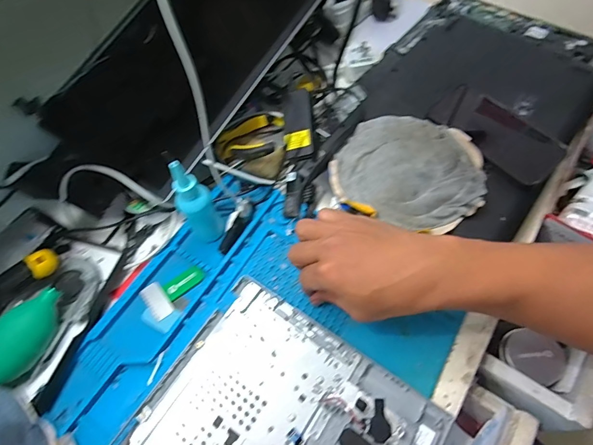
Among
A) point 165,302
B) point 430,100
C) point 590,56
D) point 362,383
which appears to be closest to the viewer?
point 362,383

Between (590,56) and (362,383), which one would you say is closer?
(362,383)

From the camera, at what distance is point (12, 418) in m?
0.335

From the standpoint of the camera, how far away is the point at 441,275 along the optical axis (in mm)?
294

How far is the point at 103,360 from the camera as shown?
0.385 m

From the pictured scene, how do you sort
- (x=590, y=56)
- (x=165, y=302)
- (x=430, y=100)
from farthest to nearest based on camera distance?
1. (x=590, y=56)
2. (x=430, y=100)
3. (x=165, y=302)

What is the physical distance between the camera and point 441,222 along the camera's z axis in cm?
38.8

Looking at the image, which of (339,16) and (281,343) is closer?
(281,343)

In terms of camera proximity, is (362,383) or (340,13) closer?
(362,383)

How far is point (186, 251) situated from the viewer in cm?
43.1

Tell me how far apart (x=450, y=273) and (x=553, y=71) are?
0.373 metres

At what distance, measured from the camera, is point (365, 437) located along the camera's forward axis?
12.64 inches

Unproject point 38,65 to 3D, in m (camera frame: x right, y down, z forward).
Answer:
(-0.320, -0.194, 0.461)

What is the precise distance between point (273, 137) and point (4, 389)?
0.383m

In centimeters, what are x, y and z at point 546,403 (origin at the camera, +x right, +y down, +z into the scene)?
(23.8, 17.2, 35.3)

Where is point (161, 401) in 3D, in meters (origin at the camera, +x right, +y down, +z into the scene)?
(-0.125, 0.166, 0.345)

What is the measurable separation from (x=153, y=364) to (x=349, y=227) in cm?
24.0

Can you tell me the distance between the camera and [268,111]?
506 millimetres

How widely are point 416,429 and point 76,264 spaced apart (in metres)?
0.391

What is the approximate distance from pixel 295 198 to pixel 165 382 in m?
0.233

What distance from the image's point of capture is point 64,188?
1.408ft

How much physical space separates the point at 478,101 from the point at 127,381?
49.8 centimetres

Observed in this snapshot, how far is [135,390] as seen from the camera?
36.5 cm
